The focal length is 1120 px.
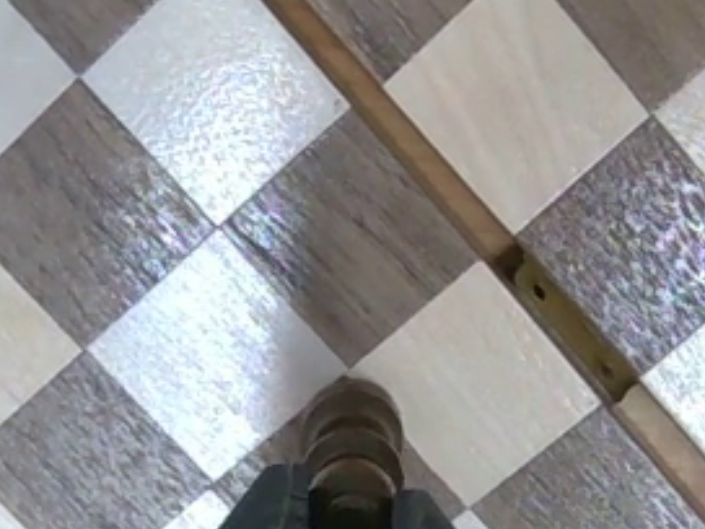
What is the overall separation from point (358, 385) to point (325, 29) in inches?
2.17

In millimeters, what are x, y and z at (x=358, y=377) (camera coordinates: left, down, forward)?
(-1, 18, 180)

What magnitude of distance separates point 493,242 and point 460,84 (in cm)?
2.5

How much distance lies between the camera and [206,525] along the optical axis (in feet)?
0.607

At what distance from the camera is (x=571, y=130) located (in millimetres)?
172

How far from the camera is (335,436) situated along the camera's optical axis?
0.161 meters

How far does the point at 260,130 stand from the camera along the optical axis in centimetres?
17.4

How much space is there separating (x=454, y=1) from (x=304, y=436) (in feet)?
0.232

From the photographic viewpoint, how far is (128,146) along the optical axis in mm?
175

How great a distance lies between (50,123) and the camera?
0.572ft

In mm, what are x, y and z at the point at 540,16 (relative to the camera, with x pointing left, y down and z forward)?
(-28, -36, 170)

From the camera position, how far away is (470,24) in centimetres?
17.0

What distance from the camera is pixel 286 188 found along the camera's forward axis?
17.5 centimetres

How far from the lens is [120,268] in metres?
0.178

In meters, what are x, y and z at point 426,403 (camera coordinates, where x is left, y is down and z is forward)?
(-0.012, 0.023, 0.180)

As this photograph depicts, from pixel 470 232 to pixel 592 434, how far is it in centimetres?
3.9

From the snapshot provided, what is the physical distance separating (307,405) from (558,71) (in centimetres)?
6.5
